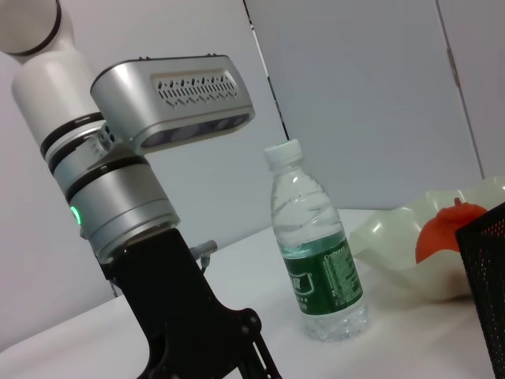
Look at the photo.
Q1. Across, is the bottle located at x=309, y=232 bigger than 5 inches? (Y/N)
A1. N.

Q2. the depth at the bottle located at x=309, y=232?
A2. Close to 41.0 centimetres.

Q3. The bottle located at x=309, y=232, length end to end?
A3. Maybe 18.0 centimetres.

